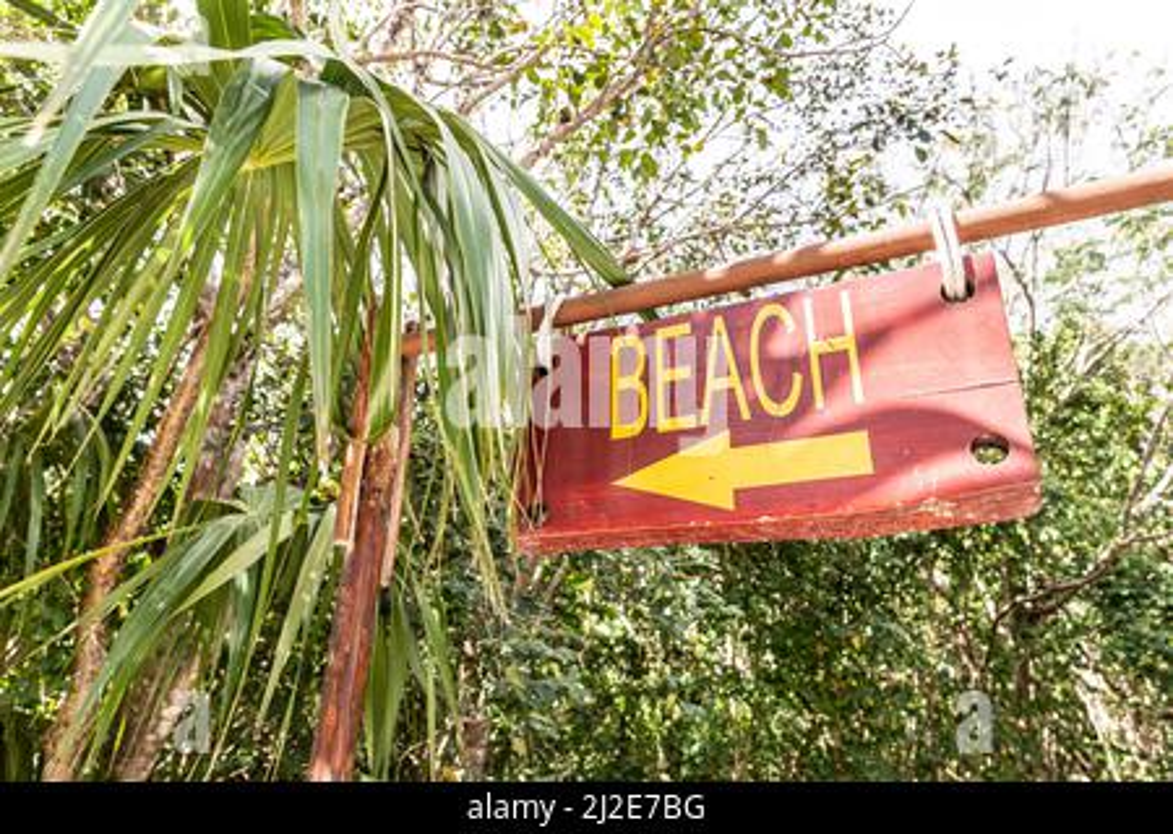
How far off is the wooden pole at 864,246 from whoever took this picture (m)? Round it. Roughly 1.5 meters
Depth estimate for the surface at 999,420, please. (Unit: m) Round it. Roughly 1.4 meters
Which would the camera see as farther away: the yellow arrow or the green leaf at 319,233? The yellow arrow
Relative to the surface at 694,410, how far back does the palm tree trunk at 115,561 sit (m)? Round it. Roughly 1.0 meters
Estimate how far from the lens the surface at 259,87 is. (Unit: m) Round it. Roughly 1.3 meters
